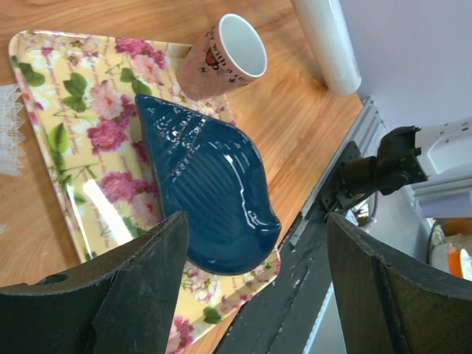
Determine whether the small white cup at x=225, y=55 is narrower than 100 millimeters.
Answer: Yes.
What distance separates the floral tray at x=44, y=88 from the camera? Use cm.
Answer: 26.1
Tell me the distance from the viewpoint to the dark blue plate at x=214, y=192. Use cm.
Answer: 34.3
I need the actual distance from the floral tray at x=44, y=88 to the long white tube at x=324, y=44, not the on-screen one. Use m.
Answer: 0.417
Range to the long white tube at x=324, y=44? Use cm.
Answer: 52.6
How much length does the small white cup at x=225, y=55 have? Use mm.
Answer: 102
